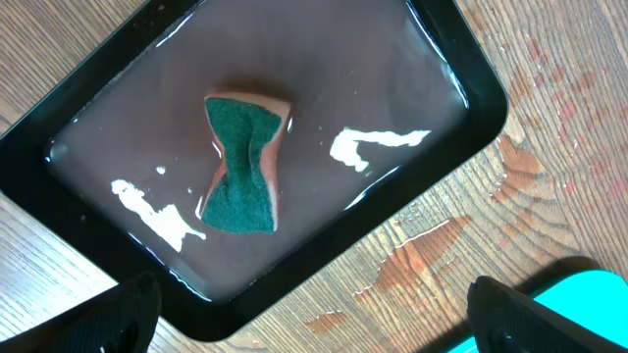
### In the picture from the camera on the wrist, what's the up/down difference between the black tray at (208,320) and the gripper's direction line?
13cm down

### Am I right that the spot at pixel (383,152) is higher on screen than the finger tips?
yes

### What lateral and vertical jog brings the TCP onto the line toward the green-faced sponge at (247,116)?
4cm to the left, 2cm up

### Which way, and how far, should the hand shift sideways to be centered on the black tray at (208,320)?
8cm to the left

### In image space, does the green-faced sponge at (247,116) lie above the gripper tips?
yes

